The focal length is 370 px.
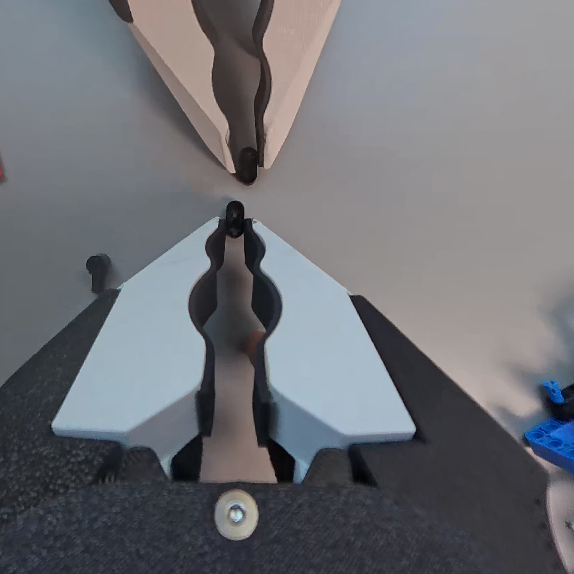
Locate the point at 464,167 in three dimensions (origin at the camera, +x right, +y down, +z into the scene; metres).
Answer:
(0.078, -0.056, 0.176)

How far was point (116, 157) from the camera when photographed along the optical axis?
0.141 m

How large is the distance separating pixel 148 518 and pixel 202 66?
117 millimetres

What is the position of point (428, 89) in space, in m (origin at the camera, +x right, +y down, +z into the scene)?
(0.063, -0.092, 0.172)

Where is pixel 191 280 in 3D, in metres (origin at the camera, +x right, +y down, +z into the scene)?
(-0.026, -0.002, 0.096)

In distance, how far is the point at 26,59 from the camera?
0.432 feet

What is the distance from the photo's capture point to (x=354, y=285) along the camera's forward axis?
0.165 metres

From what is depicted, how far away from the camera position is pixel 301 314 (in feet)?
0.298

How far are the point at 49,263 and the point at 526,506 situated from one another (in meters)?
0.155

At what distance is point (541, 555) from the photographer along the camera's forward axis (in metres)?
0.058

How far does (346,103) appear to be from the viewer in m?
0.163

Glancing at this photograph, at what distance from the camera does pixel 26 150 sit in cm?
13.3

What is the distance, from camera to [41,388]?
0.218 ft

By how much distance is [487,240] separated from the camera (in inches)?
7.03
